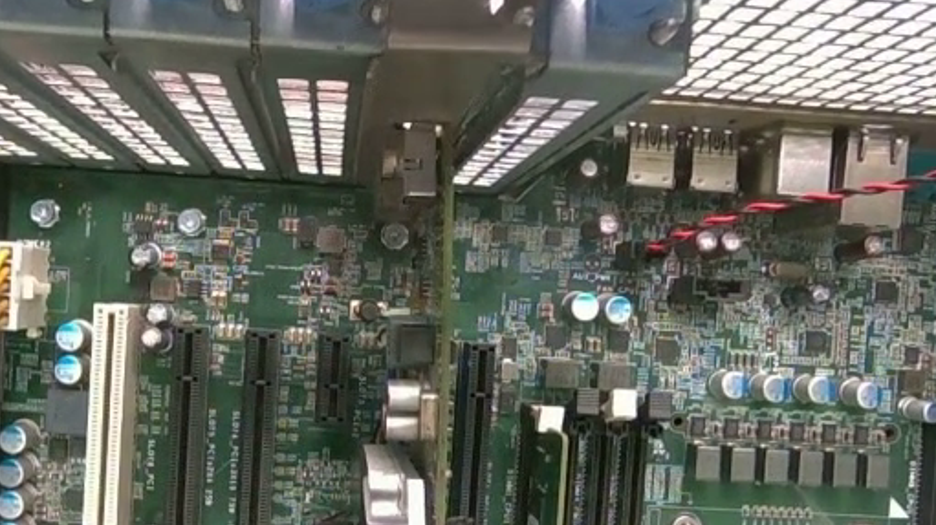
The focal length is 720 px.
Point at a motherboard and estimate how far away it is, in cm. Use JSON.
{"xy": [685, 427], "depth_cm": 21.5}
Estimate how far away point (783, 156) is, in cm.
18.7
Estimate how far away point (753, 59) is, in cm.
14.9
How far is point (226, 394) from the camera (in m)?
0.208
